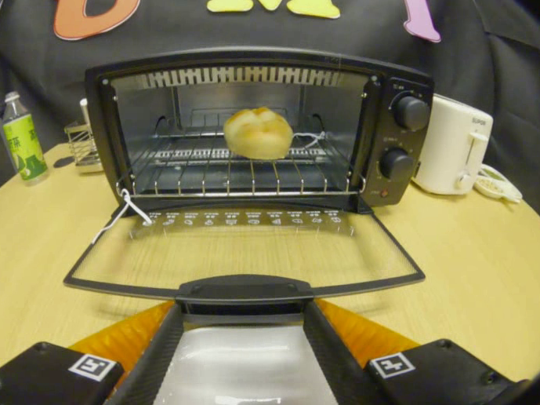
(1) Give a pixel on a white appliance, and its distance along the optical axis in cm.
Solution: <454, 146>, 25.0 centimetres
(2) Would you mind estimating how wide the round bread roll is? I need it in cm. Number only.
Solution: 6.3
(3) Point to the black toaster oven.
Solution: <398, 138>
